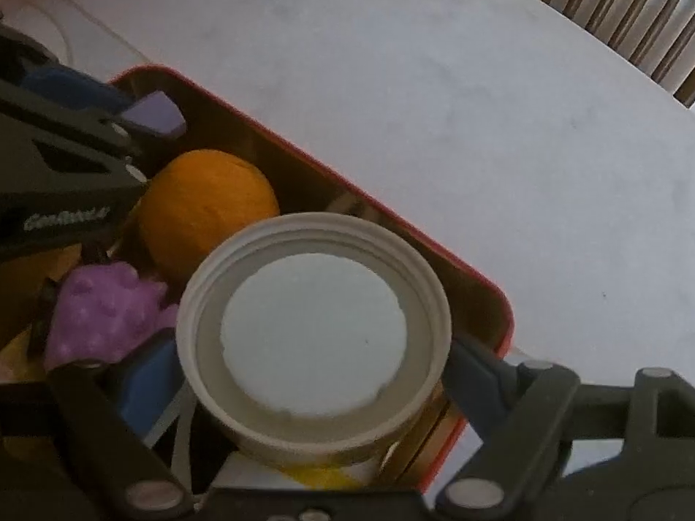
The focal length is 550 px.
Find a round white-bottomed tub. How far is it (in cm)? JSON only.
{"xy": [313, 342], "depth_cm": 12.7}
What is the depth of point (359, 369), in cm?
12.3
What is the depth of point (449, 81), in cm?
33.8
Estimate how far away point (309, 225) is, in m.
0.138
